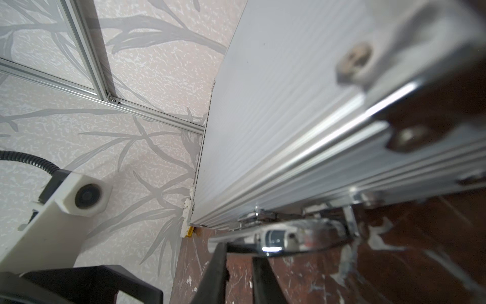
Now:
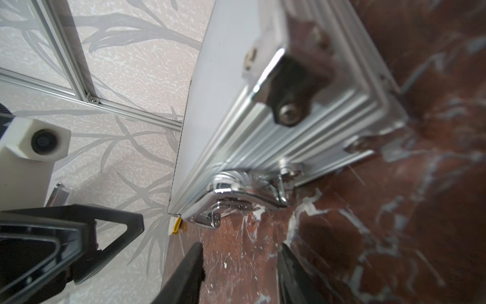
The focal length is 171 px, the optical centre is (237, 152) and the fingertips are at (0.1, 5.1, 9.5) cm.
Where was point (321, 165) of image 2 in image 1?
[405, 193]
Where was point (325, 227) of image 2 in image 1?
[401, 269]
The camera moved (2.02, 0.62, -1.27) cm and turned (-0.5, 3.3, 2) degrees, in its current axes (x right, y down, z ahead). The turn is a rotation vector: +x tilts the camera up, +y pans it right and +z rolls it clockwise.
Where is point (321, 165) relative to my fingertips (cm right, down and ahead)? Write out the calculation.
Same point in image 1: (405, 193)
Lens distortion: small
With the camera's turn undone = (405, 193) rotated by (0.5, -3.3, -2) degrees = (388, 184)
Disparity in x = 388 - 321 = 67 px
Pixels from centre = 388 - 237 = 151 px
Depth = (focal length * move right - pixels from centre * move ahead) / disparity = (171 * 2.02 - 151 * (-1.27)) / 67 = (345.42 - (-191.77)) / 67 = 537.19 / 67 = 8.0 cm
Right of the camera = (x - centre x) * depth / focal length = (321 - 237) * 8.0 / 171 = 3.9 cm
Down from the camera = (y - centre y) * depth / focal length = (165 - 152) * 8.0 / 171 = 0.6 cm
From the fingertips = (right, down, depth) - fingertips = (3.9, 0.6, 8.0) - (0.1, 5.1, 9.5) = (3.8, -4.5, -1.5) cm
Between the fingers? no
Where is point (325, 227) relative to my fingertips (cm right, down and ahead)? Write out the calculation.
Same point in image 1: (401, 269)
Lens distortion: small
With the camera's turn undone = (401, 269) rotated by (0.5, -3.3, -2) degrees = (386, 256)
Disparity in x = 386 - 325 = 61 px
Pixels from centre = 386 - 237 = 149 px
Depth = (focal length * move right - pixels from centre * move ahead) / disparity = (171 * 2.02 - 149 * (-1.27)) / 61 = (345.42 - (-189.23)) / 61 = 534.65 / 61 = 8.8 cm
Right of the camera ≈ 4.5 cm
Down from the camera ≈ 3.6 cm
From the fingertips = (right, down, depth) - fingertips = (4.5, 3.6, 8.8) - (0.1, 5.1, 9.5) = (4.4, -1.5, -0.7) cm
Between the fingers? maybe
